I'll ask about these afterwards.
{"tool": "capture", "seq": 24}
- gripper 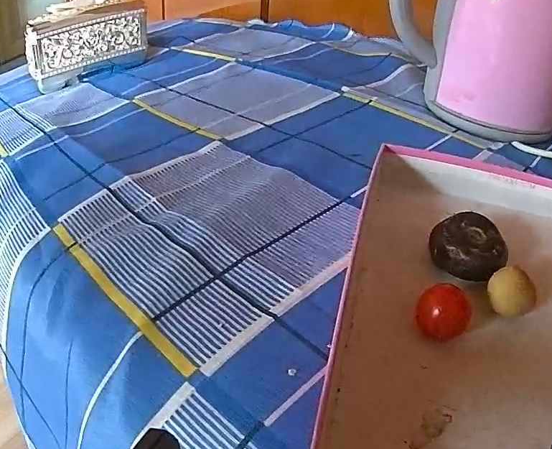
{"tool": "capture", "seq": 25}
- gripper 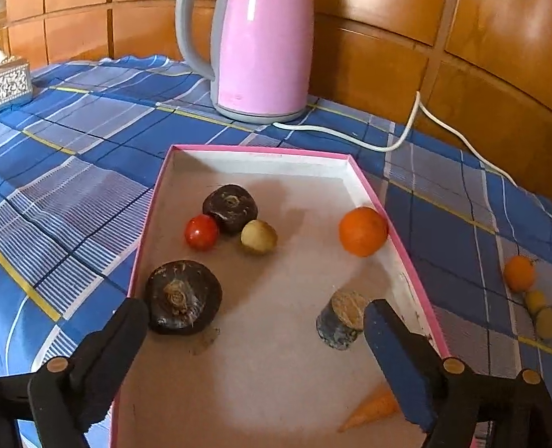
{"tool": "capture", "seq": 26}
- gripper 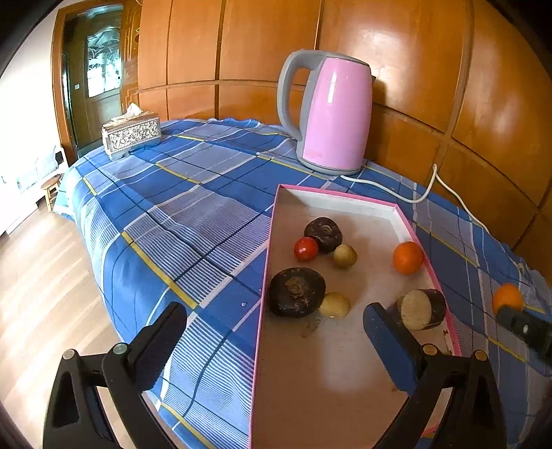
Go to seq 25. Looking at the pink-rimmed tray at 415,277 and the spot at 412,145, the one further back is the spot at 412,145.
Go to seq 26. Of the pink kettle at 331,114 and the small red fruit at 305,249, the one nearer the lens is the small red fruit.
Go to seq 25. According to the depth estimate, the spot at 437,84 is 449 mm from the camera.
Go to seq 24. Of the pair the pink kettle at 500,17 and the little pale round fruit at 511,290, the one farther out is the pink kettle.
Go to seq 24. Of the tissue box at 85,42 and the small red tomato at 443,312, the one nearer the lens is the small red tomato.
